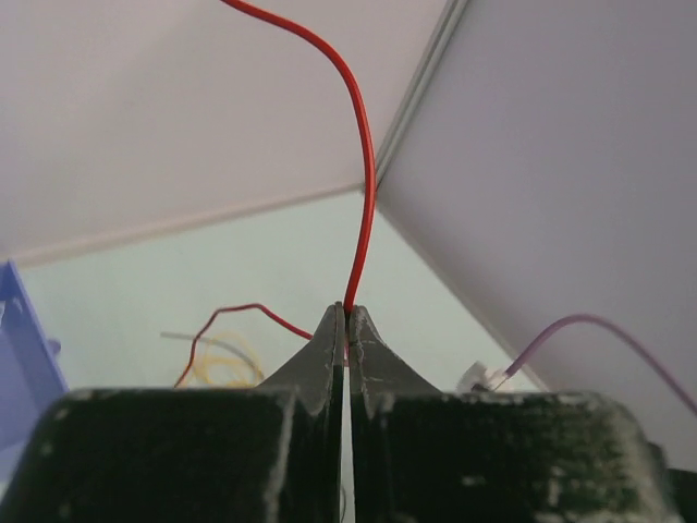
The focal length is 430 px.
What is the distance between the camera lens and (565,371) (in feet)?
2.619

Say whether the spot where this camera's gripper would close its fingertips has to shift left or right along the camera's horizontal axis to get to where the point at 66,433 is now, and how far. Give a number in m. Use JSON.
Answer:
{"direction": "left", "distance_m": 0.020}

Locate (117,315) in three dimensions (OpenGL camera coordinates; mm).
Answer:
(-325, -70, -583)

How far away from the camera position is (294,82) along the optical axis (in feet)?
2.182

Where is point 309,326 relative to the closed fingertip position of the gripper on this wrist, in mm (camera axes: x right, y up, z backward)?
(-66, -81, -532)

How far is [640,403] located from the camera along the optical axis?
714mm

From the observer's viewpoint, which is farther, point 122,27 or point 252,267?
point 252,267

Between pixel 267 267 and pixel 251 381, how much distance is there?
0.212 meters

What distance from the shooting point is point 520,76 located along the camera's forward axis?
2.329 feet

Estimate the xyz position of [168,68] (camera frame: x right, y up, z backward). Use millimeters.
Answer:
(-230, 246, -527)

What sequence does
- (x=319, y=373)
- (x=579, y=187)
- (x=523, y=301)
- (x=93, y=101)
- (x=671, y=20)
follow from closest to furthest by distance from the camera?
1. (x=319, y=373)
2. (x=93, y=101)
3. (x=671, y=20)
4. (x=579, y=187)
5. (x=523, y=301)

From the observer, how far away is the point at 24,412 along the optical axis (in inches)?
18.47

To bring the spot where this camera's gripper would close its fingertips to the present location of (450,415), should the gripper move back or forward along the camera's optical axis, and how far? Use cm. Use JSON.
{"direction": "back", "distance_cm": 11.6}

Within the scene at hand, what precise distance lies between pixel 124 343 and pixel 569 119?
2.426 ft

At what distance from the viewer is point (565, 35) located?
644 mm

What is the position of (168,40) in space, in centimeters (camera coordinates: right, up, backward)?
(-22.0, 26.7, -50.3)

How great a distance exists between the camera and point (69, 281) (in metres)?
0.590

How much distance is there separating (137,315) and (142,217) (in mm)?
174

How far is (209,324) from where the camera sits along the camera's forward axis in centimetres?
62.2

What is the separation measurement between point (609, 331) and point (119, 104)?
0.816 meters

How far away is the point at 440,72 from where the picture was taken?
0.817 meters

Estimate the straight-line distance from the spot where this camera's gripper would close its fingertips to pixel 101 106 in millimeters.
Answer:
517

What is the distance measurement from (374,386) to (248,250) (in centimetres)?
68.9

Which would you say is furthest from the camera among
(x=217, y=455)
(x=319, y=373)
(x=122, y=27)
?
(x=122, y=27)

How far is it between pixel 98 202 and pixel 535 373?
816 mm

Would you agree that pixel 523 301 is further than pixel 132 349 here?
Yes

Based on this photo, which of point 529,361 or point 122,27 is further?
point 529,361
